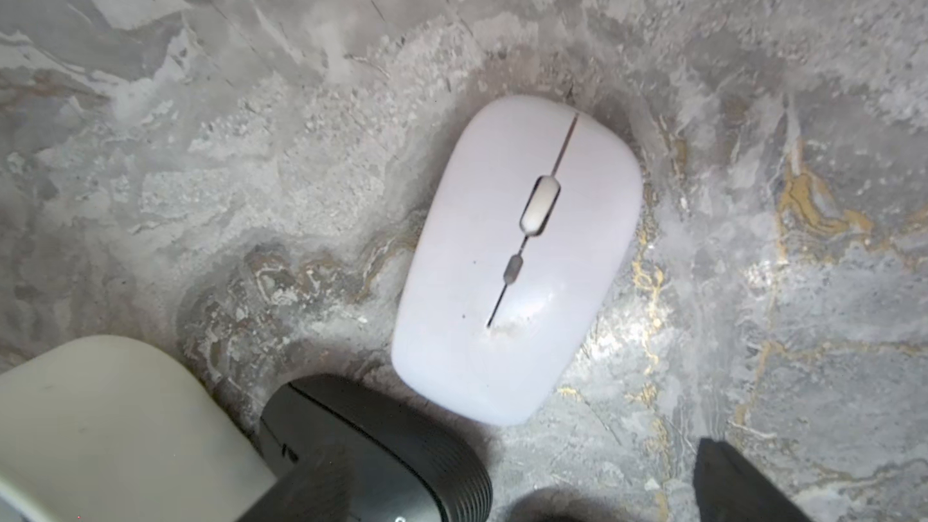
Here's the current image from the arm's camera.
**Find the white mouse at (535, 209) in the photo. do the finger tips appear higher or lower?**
lower

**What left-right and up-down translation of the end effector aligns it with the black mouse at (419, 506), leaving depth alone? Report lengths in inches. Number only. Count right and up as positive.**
[-1.5, -2.7]

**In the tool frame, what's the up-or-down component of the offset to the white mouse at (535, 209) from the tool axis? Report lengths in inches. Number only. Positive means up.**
1.5

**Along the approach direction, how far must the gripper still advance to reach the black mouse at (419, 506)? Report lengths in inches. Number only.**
1.3

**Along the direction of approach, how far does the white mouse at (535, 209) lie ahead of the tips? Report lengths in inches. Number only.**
1.7

